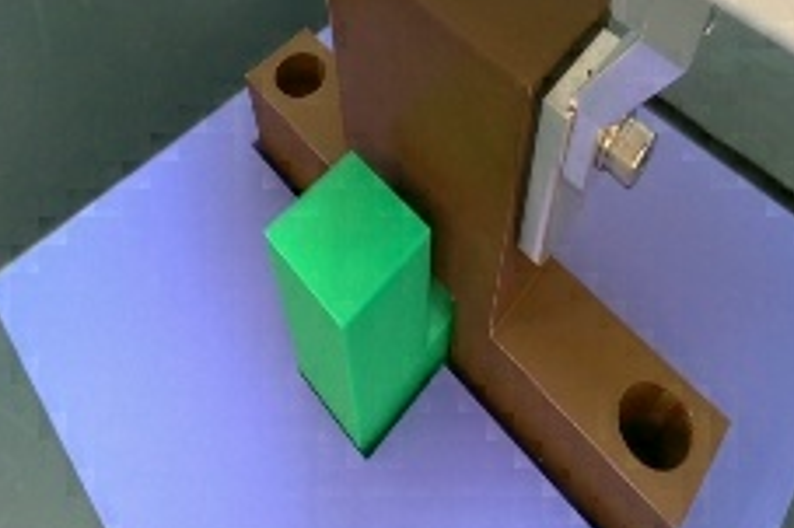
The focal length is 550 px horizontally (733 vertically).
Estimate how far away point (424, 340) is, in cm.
16.2
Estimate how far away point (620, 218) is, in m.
0.21
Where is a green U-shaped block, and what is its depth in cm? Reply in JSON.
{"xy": [369, 323], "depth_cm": 13.0}
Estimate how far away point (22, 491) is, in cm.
21.0
